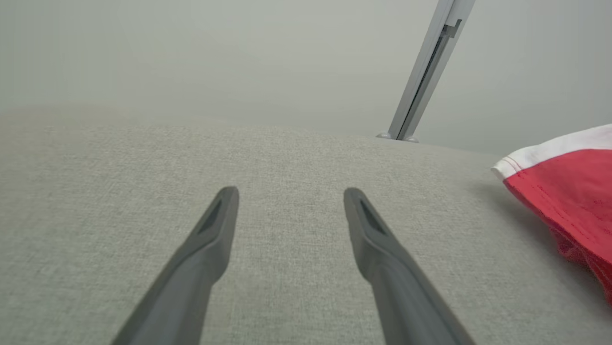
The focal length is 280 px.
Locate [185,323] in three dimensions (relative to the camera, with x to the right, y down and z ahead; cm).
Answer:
(-2.7, 3.4, 6.1)

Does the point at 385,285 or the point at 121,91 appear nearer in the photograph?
the point at 385,285

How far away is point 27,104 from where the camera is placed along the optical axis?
2.090ft

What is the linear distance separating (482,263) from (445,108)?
539mm

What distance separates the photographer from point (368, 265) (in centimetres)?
8.0

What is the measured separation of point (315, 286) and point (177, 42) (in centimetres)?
58.3

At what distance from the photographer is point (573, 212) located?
20.8cm

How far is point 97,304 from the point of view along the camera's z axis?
137 mm

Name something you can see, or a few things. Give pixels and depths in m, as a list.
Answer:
- garment (592, 191): 0.209 m

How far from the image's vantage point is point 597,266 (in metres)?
0.182

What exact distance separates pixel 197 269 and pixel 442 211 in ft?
0.742

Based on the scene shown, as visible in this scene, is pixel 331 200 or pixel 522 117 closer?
pixel 331 200

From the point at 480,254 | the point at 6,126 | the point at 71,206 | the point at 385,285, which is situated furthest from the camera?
the point at 6,126

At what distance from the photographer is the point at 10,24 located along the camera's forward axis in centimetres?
53.3

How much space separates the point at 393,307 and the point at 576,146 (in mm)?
289

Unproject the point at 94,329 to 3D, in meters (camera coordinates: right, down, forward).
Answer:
(-0.102, 0.075, 0.128)

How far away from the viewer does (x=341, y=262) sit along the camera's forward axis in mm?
182

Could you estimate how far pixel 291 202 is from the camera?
0.223 metres
